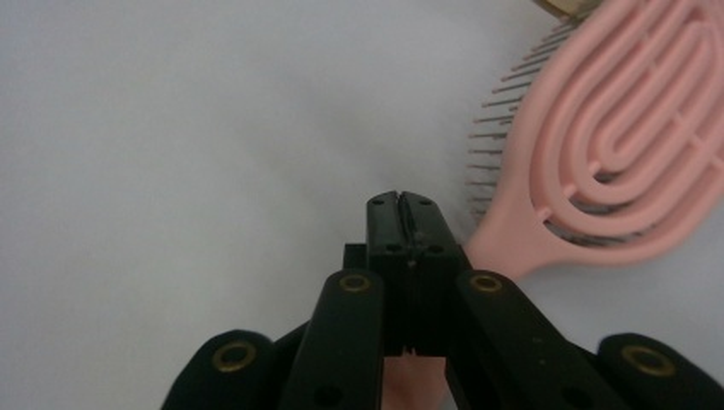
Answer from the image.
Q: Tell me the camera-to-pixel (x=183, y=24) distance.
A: approximately 16.0 cm
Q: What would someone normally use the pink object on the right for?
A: It is used for brushing and detangling hair.
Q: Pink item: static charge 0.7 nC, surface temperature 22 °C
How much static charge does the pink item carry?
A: 0.7 nC
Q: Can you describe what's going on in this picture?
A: A black gripper with its jaws closed reaches in from the bottom over a plain pale surface. A pink object with thin bristles lies on the right, its handle running beneath the gripper. A bit of something gold-coloured peeks in at the top edge.
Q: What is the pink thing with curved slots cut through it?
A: A vented hairbrush
